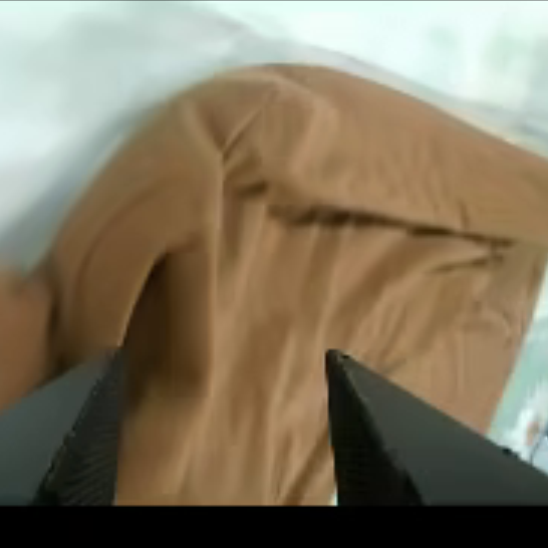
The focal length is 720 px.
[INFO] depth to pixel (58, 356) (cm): 28.3
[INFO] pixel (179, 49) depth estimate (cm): 29.7
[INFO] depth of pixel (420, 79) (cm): 43.6
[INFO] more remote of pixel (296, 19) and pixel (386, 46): pixel (386, 46)
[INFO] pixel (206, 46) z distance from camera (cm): 30.7
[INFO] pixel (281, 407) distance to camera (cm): 39.7
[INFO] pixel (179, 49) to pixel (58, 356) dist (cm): 13.5
